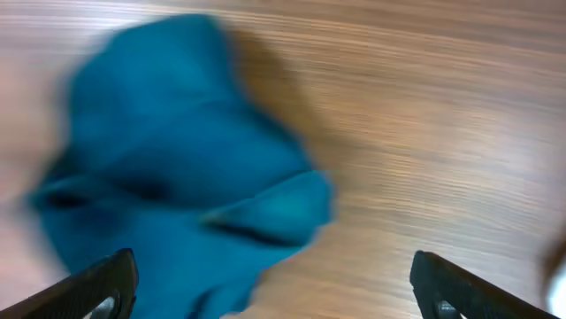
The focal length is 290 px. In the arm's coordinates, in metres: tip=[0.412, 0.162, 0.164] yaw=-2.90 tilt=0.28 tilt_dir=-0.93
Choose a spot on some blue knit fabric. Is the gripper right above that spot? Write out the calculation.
Blue knit fabric: at (183, 181)
Where the gripper would land: (301, 166)
Offset right in the picture ~ -0.110 m
Offset up in the picture ~ -0.017 m
Picture right, in the arm's axes = (cos(yaw), sin(yaw)) = (cos(-2.90), sin(-2.90)) = (-0.971, -0.239)
Picture up, in the arm's axes = (-sin(yaw), cos(yaw)) = (0.239, -0.971)
Move = offset right * picture right + offset up * picture up = -0.110 * (-0.971, -0.239) + (-0.017) * (0.239, -0.971) = (0.103, 0.043) m
New position = tip + move = (0.412, 0.162) + (0.103, 0.043) = (0.515, 0.205) m
Length of the move = sqrt(0.103**2 + 0.043**2) = 0.112 m
Lined up (within 0.02 m)? 0.112 >= 0.02, so no
